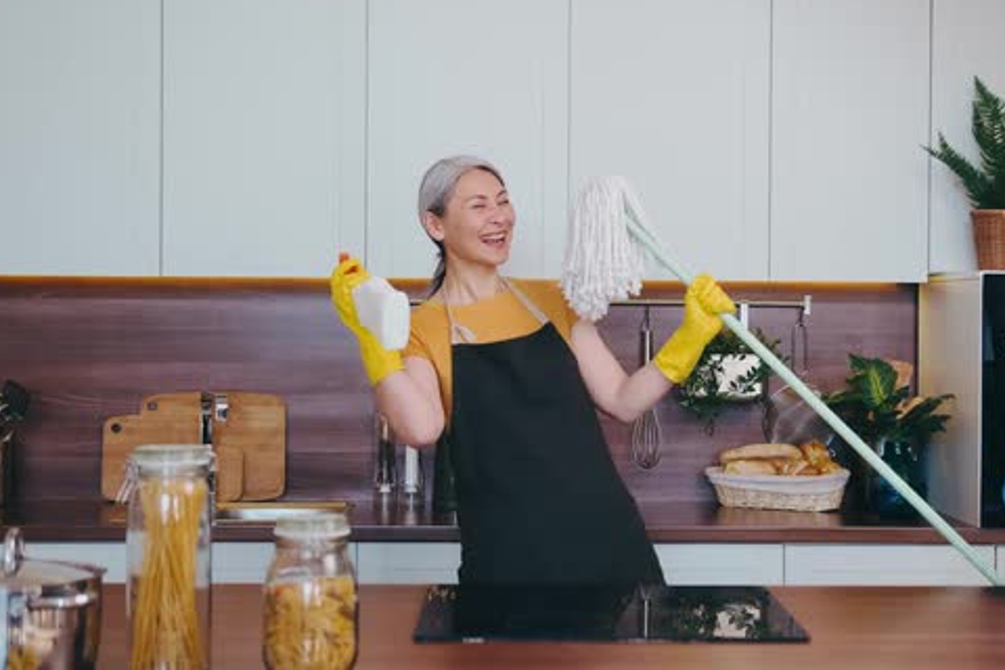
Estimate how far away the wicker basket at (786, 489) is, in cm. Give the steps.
Edge pixels: (705, 476), (849, 477)
Actual size ~ 33.2 cm
Apparent size = sqrt((849 - 705)**2 + (477 - 476)**2) = 144 px
Focal length ~ 1350 px
Depth = focal length * actual size / apparent size = 1350 * 33.2 / 144 = 311.3 cm
